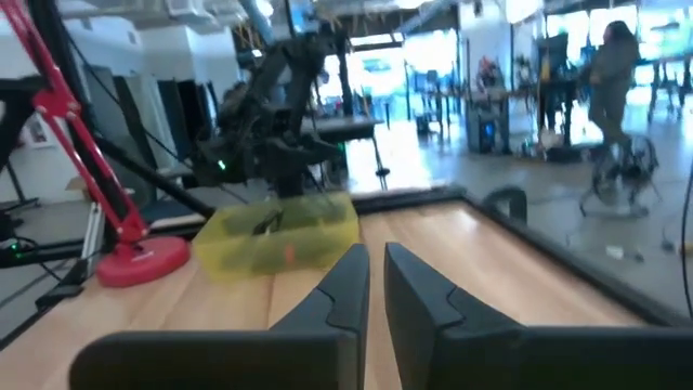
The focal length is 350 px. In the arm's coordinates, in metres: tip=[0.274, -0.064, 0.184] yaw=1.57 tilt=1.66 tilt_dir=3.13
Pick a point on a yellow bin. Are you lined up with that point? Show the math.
Yellow bin: at (280, 234)
Going straight down, the gripper lands: below the picture
Error right in the picture ~ -0.117 m
Error up in the picture ~ 0.393 m
Picture right, in the arm's axes = (cos(yaw), sin(yaw)) = (cos(1.57), sin(1.57)) = (0.001, 1.000)
Picture up, in the arm's axes = (-sin(yaw), cos(yaw)) = (-1.000, 0.001)
Move = error right * picture right + error up * picture up = -0.117 * (0.001, 1.000) + 0.393 * (-1.000, 0.001) = (-0.393, -0.117) m
New position = tip + move = (0.274, -0.064) + (-0.393, -0.117) = (-0.119, -0.181) m
Length of the move = sqrt((-0.393)**2 + (-0.117)**2) = 0.410 m
Lined up (within 0.02 m)? 0.410 >= 0.02, so no
